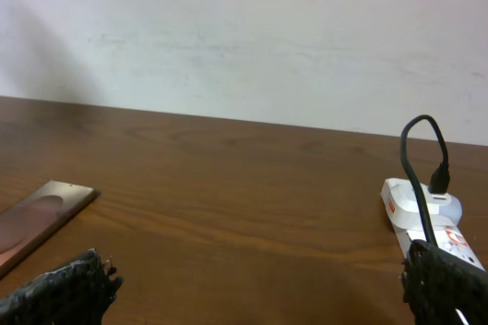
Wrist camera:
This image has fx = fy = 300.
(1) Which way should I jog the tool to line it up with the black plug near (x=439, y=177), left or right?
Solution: right
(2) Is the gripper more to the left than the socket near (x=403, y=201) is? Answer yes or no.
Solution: yes
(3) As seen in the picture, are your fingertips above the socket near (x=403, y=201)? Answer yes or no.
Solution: no
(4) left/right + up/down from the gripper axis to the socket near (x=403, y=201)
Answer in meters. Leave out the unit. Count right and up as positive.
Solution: (0.166, -0.098)
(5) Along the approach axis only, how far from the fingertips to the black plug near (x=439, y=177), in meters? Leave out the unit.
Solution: 0.222
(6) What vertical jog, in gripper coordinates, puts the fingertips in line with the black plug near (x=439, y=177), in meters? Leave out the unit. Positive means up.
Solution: -0.078
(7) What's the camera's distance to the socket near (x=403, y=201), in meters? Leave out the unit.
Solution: 0.320
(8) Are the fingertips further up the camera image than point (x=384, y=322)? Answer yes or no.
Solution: yes
